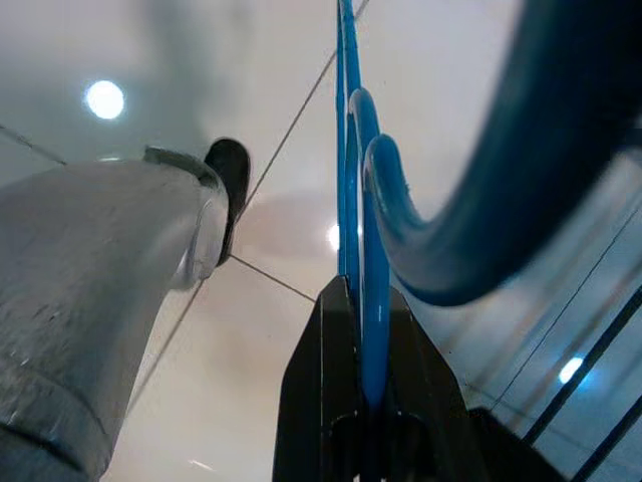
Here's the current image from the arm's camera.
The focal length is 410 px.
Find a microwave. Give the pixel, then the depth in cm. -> I can't tell, because I don't see any microwave.
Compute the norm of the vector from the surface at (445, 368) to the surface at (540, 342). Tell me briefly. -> Estimated: 73 cm.
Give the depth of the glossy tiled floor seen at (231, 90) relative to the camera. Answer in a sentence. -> It's 56 cm away.
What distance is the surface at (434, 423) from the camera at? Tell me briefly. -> Roughly 6 cm from the viewpoint.
